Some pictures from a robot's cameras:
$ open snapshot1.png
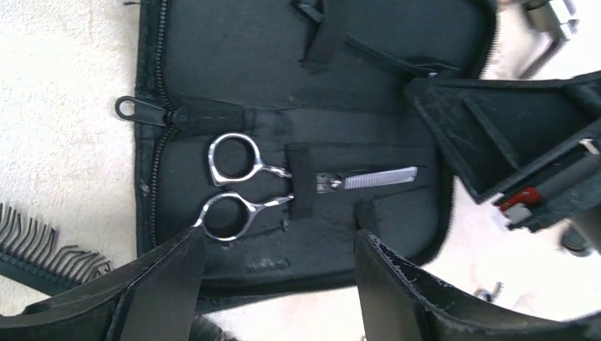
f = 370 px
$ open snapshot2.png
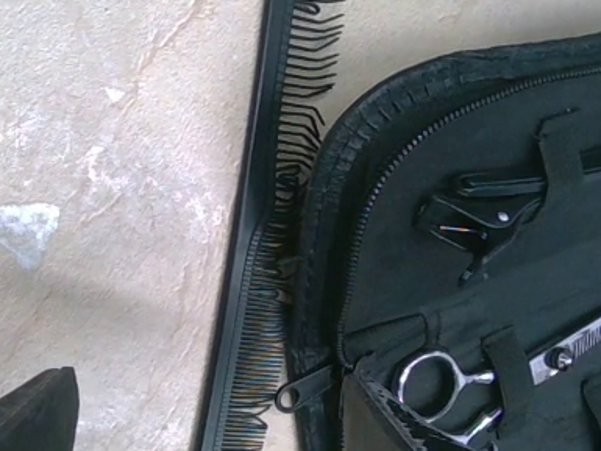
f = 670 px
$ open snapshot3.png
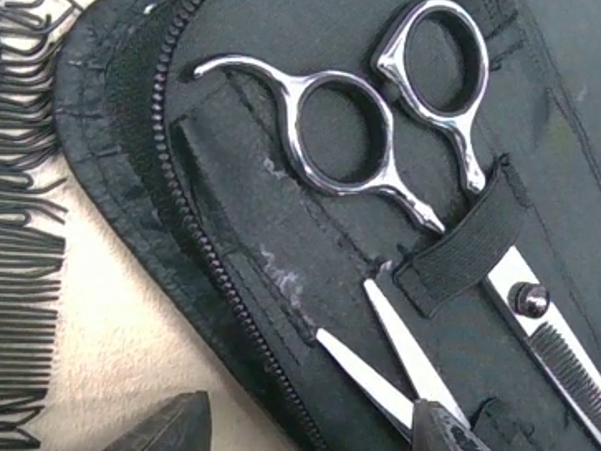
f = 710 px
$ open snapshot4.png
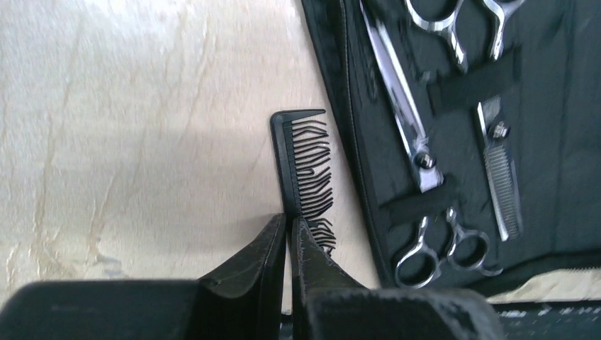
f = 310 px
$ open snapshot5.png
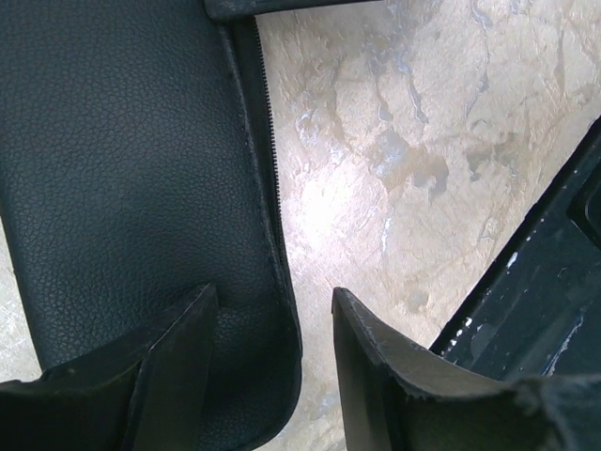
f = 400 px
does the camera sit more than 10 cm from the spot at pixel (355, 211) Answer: Yes
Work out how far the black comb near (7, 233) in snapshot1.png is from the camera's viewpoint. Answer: It's 14.4 cm away.
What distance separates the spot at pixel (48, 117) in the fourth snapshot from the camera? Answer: Maybe 11.6 cm.
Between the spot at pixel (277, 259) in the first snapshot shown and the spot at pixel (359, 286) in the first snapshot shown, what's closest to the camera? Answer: Looks like the spot at pixel (359, 286) in the first snapshot shown.
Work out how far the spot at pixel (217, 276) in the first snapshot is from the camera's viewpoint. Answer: Estimated at 18.9 cm.
